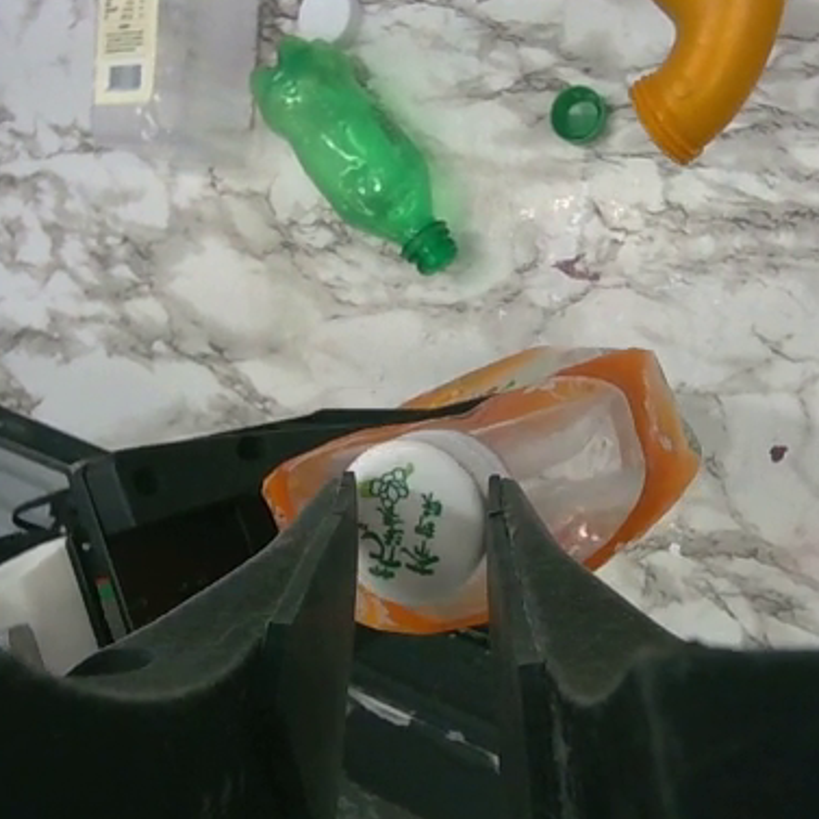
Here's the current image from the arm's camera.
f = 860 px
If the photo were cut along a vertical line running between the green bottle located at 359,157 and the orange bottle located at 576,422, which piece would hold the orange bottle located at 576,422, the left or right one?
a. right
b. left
a
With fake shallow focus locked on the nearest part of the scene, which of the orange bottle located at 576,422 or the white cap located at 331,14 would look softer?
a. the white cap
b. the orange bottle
a
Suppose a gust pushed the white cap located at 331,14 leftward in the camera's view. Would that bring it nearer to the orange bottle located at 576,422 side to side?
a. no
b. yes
a
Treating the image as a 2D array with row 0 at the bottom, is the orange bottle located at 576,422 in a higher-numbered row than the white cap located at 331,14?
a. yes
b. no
b
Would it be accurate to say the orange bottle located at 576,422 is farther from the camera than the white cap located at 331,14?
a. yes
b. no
b
